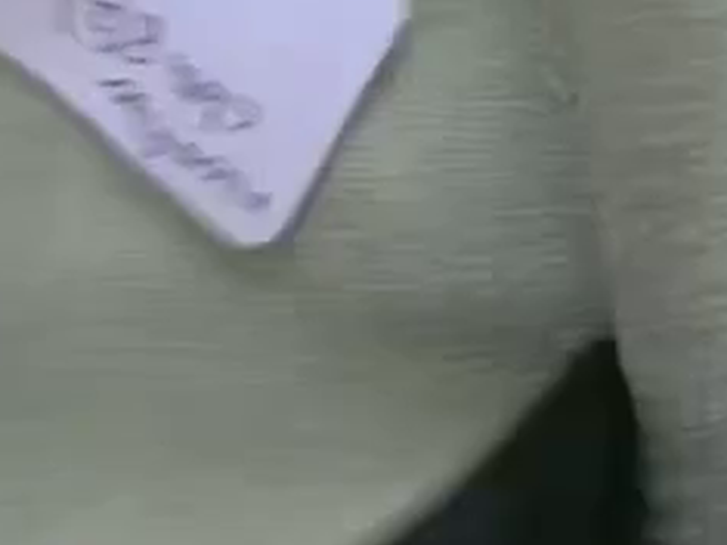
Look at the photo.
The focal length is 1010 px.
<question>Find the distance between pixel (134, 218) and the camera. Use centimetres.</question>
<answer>15.0 centimetres, roughly.</answer>
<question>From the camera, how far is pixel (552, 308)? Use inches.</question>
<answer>The depth is 4.8 inches.</answer>
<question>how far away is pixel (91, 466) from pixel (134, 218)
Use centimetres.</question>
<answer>That's roughly 3.7 centimetres.</answer>
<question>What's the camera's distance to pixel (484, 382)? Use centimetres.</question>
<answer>Depth: 12.8 centimetres.</answer>
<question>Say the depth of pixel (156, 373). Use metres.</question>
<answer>About 0.152 metres from the camera.</answer>
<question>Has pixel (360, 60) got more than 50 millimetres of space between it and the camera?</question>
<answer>yes</answer>
